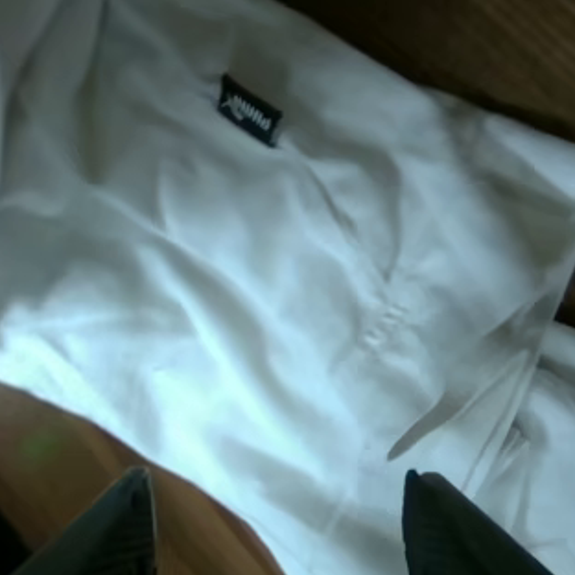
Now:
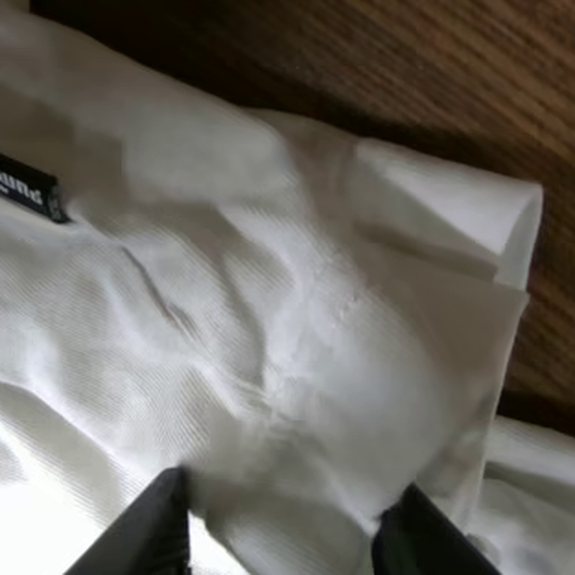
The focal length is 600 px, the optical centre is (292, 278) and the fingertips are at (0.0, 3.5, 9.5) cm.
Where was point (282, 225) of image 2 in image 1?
[429, 166]
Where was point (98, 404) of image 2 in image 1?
[270, 277]
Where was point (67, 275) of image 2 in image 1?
[263, 184]
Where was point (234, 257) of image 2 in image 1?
[396, 183]
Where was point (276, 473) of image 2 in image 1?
[384, 346]
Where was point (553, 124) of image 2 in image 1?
out of view
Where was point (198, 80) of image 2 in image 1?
[385, 60]
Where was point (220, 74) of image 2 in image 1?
[400, 58]
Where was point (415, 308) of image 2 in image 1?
[508, 233]
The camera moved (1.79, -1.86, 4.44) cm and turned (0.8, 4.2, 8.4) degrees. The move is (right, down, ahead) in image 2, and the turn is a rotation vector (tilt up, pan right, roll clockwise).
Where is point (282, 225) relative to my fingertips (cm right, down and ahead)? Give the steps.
Same point in image 1: (429, 166)
Lens distortion: small
Without the rotation = (429, 166) rotated by (-0.8, -4.2, -8.4) degrees = (366, 161)
Disparity in x = 366 - 282 = 84 px
Pixels from centre = 366 - 292 = 74 px
Depth = (focal length · move right - pixels from centre · move ahead) / disparity = (600 · 1.79 - 74 · 4.44) / 84 = (1074 - 328.56) / 84 = 745.44 / 84 = 8.9 cm
Right of the camera = (x - centre x) · depth / focal length = (282 - 292) · 8.9 / 600 = -0.1 cm
Down from the camera = (y - centre y) · depth / focal length = (225 - 278) · 8.9 / 600 = -0.8 cm
Offset = (right, down, depth) - fingertips = (-0.1, -0.8, 8.9) - (0.0, 3.5, 9.5) = (-0.1, -4.3, -0.6) cm
Would closing now pinch that exact spot? no
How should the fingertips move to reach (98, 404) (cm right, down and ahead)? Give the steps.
Same point in image 1: (270, 277)
Lens distortion: small
Without the rotation = (270, 277) rotated by (-0.8, -4.2, -8.4) degrees = (227, 292)
Disparity in x = 227 - 98 = 129 px
Pixels from centre = 227 - 292 = -65 px
Depth = (focal length · move right - pixels from centre · move ahead) / disparity = (600 · 1.79 - (-65) · 4.44) / 129 = (1074 - (-288.6)) / 129 = 1362.6 / 129 = 10.6 cm
Right of the camera = (x - centre x) · depth / focal length = (98 - 292) · 10.6 / 600 = -3.4 cm
Down from the camera = (y - centre y) · depth / focal length = (404 - 278) · 10.6 / 600 = 2.2 cm
Offset = (right, down, depth) - fingertips = (-3.4, 2.2, 10.6) - (0.0, 3.5, 9.5) = (-3.4, -1.3, 1.1) cm
Would closing now pinch that exact spot? maybe
